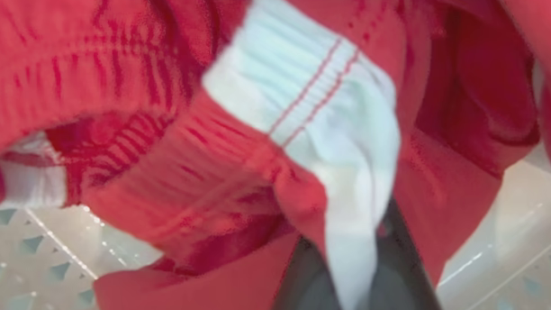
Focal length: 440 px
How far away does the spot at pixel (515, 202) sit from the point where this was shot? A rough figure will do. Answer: 14 centimeters
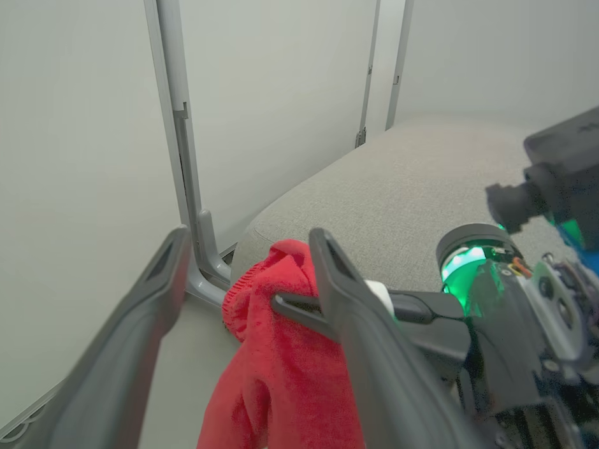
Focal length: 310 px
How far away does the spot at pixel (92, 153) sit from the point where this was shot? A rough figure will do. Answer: 47 centimeters
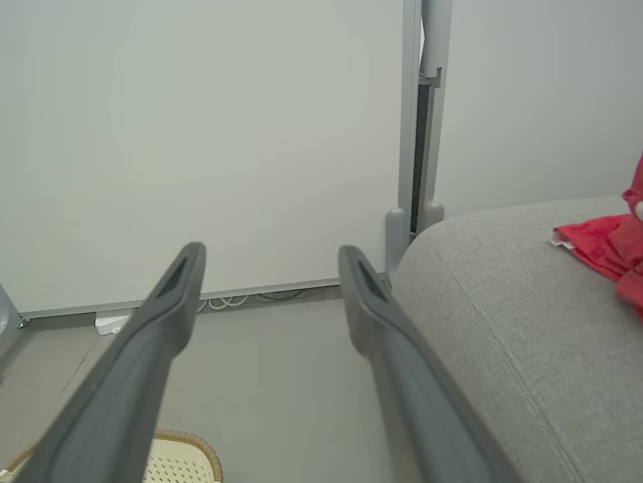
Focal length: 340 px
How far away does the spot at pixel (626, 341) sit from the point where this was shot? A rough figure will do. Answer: 25 centimeters
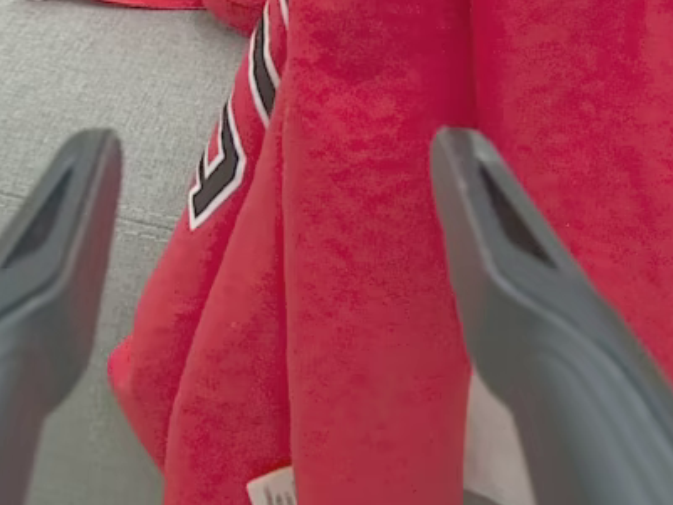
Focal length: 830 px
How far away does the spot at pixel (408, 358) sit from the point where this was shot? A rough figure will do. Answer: 20 centimeters
